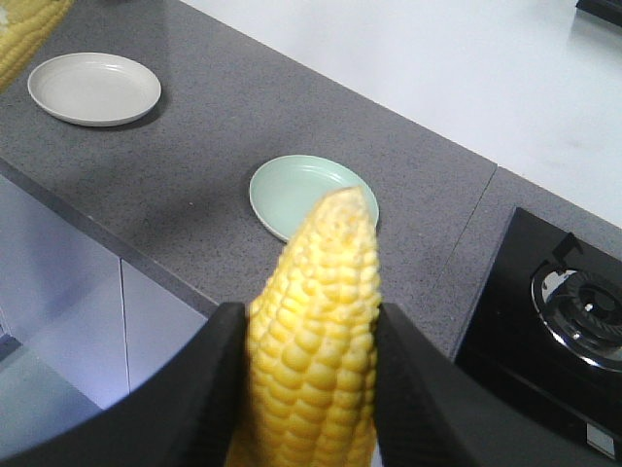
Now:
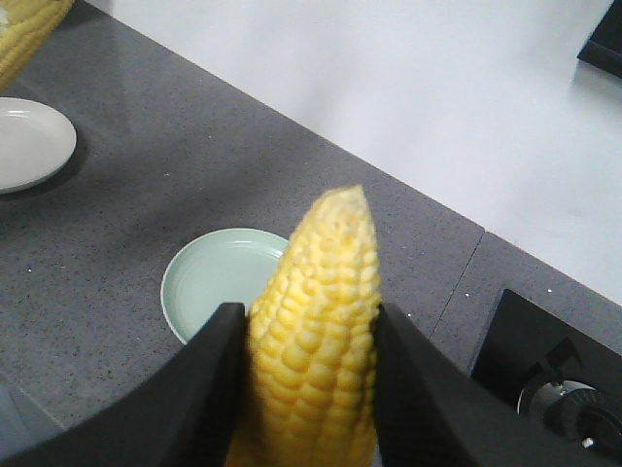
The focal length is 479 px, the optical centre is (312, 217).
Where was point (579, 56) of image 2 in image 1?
[577, 6]
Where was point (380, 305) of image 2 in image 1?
on the gripper
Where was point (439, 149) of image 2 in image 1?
[459, 96]
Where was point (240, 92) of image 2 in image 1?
[282, 55]
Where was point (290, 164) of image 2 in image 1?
[331, 112]
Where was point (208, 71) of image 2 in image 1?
[252, 38]
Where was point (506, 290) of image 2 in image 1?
[518, 208]
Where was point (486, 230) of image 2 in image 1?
[498, 165]
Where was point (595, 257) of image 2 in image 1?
[590, 182]
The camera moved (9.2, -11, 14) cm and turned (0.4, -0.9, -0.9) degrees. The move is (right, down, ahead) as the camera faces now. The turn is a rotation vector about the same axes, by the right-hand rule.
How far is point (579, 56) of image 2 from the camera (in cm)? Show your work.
Match in image 1: (577, 6)
Lens distortion: small
Without the rotation = (577, 6) rotated by (-0.4, 0.9, 0.9) degrees = (589, 12)
Parallax in y = 12 - 56 = -44 px
Pixels from centre = 12 - 217 = -205 px
Depth = (focal length × move down - pixels from centre × move ahead) / parallax = (479 × (-11) - (-205) × 14) / (-44) = (-5269 - (-2870)) / (-44) = -2399 / (-44) = 54.5 cm
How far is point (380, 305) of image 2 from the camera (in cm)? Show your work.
Match in image 1: it moves with the camera, so can't triangulate
Depth by eye ≈ 11.4 cm
